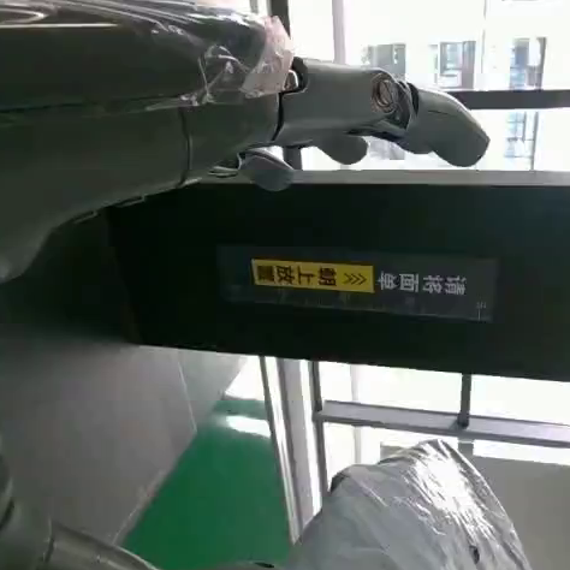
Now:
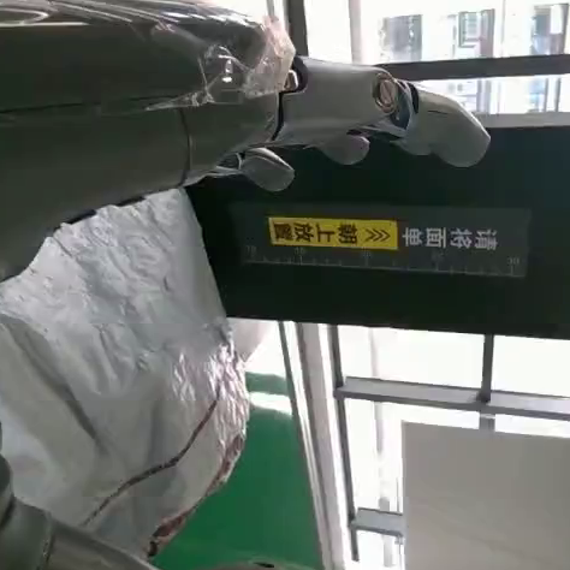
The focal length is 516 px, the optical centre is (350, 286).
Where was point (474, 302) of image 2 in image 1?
[445, 342]
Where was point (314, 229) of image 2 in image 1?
[295, 271]
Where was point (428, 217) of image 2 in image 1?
[402, 263]
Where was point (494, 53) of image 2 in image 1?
[474, 83]
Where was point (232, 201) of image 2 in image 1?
[218, 243]
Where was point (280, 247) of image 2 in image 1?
[263, 287]
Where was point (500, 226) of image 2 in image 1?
[469, 274]
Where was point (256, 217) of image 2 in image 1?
[240, 258]
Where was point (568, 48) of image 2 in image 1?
[544, 81]
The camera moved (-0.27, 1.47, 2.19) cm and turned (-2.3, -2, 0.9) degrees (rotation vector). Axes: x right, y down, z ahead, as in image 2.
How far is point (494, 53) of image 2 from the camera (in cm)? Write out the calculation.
Same point in image 1: (474, 83)
Lens distortion: small
With the camera's turn undone = (474, 83) rotated by (2.3, 2, -0.9) degrees = (492, 55)
Shift in x = 492 - 494 = -2 px, too small to triangulate
Depth ≈ 227.4 cm
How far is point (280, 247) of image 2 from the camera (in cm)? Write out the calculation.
Same point in image 1: (263, 287)
Lens distortion: small
With the camera's turn undone = (263, 287) rotated by (2.3, 2, -0.9) degrees = (281, 268)
Shift in y = 268 - 247 = 21 px
Pixels from centre = 268 - 286 = -18 px
Depth = (focal length × move down - pixels from centre × move ahead) / shift = (516 × 1.47 - (-18) × 2.19) / 21 = (758.52 - (-39.42)) / 21 = 797.94 / 21 = 38.0 cm
